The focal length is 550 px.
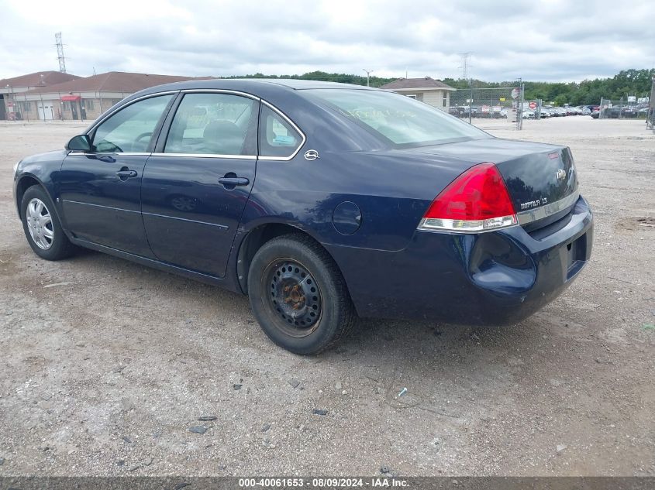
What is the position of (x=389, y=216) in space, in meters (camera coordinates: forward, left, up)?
(2.78, -0.31, 0.14)

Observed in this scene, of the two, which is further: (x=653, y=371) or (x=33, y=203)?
(x=33, y=203)

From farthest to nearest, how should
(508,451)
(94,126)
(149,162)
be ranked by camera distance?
(94,126) → (149,162) → (508,451)

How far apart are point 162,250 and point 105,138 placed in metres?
1.24

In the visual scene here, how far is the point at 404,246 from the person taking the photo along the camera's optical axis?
2771 millimetres

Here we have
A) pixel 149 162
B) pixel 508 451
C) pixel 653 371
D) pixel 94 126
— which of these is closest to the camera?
pixel 508 451

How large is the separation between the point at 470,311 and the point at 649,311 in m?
2.01

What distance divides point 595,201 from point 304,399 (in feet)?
21.3

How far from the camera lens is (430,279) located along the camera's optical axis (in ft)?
9.02

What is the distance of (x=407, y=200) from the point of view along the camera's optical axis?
2740 millimetres

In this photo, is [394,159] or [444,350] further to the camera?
[444,350]

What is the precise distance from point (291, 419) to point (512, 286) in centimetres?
128

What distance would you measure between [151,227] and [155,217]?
11 cm

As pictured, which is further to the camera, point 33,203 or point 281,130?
point 33,203

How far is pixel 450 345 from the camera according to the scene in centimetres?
351

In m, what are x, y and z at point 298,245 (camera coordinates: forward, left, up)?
(3.16, 0.16, 0.00)

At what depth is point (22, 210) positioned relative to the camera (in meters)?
5.35

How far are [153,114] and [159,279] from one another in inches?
56.6

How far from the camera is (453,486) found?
2299mm

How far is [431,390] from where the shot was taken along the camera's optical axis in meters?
3.02

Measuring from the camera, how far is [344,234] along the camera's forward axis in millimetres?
2932

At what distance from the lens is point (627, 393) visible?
2.94m

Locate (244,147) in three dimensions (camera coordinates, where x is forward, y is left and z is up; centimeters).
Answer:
(346, 52, 61)
